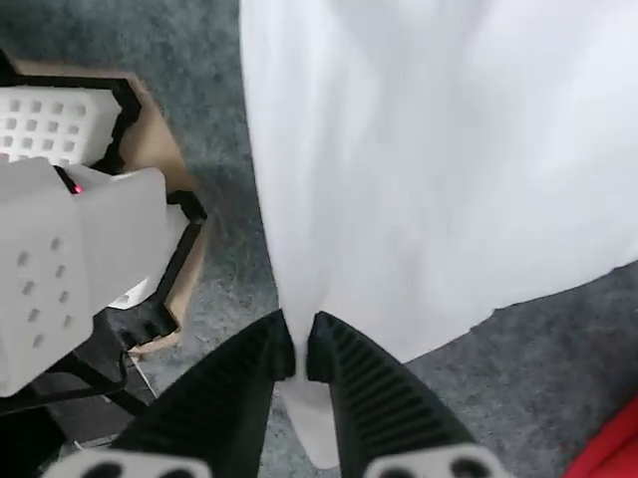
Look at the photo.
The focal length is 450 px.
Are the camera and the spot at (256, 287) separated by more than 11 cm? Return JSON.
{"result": true}
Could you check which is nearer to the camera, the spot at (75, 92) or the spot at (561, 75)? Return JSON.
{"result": "spot at (561, 75)"}
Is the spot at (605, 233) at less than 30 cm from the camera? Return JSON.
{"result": true}
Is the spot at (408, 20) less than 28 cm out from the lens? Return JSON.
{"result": true}
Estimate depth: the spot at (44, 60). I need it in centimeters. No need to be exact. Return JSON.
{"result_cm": 20}
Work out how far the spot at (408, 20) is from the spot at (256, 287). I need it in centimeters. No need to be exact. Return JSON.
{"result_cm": 14}
